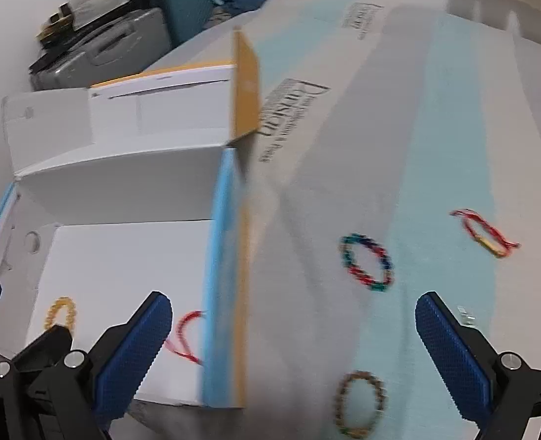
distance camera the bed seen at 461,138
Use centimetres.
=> Estimated at 44.6 cm.
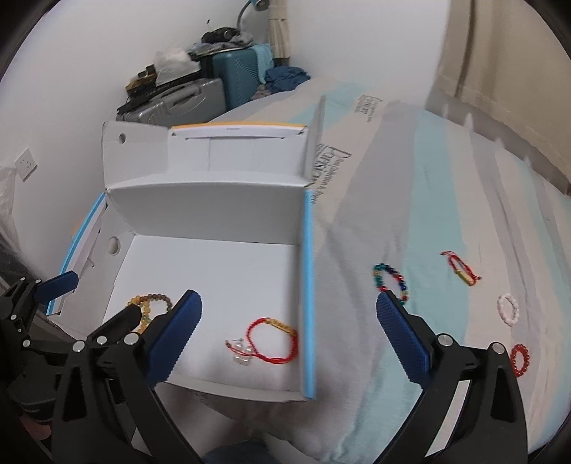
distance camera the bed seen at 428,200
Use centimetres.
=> Estimated at 45.9 cm.
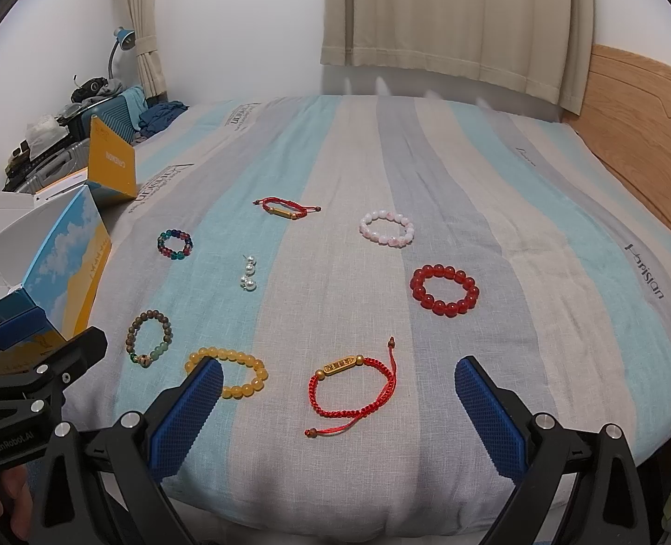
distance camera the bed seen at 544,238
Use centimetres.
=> Estimated at 36.7 cm.
